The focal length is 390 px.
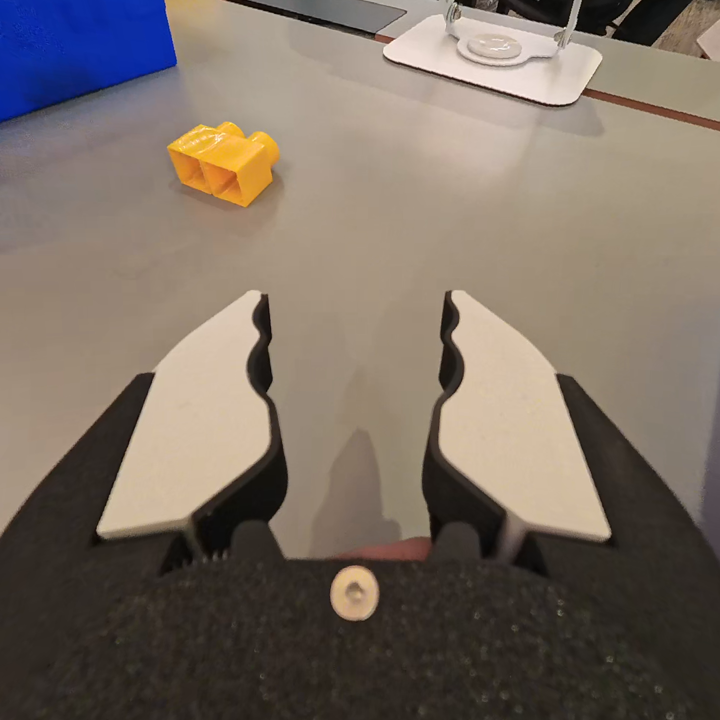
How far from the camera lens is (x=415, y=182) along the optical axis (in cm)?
30.8

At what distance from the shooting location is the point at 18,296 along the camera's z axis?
24.3cm

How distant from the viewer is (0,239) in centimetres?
26.7

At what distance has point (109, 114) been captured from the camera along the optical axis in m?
0.352

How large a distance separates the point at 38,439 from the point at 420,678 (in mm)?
226

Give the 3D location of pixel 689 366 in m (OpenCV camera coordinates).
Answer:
(0.190, 0.002, 0.227)

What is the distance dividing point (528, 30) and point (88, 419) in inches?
25.47

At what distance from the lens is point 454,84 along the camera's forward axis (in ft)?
1.293

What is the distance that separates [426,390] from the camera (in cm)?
21.8

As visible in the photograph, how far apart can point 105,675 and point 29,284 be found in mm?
286

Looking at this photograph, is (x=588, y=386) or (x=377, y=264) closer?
(x=588, y=386)

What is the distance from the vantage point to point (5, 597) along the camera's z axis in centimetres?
5.6

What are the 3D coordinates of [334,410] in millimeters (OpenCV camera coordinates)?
(-13, 25, 211)

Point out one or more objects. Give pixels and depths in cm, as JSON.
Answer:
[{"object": "white stand", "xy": [494, 57], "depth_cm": 40.9}]

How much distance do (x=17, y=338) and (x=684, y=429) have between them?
0.372 meters

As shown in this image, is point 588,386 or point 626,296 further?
point 626,296

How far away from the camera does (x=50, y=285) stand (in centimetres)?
24.9

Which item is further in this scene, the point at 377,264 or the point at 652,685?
the point at 377,264
